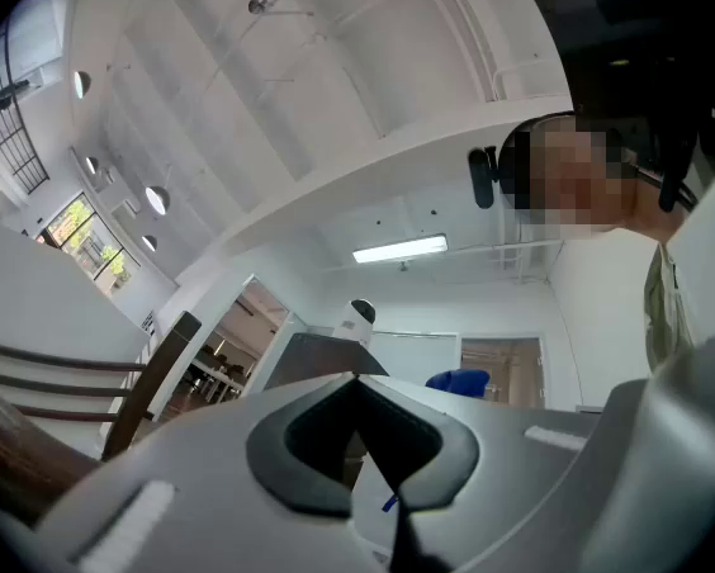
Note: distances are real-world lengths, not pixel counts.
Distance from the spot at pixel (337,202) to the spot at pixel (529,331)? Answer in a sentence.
They're about 261 centimetres apart.
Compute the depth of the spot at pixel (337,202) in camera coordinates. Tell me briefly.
110 centimetres.
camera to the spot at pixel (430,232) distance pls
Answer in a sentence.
It's about 276 centimetres away.
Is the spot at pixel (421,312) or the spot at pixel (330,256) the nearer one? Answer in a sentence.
The spot at pixel (421,312) is nearer.
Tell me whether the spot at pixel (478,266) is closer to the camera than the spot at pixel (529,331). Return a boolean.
false
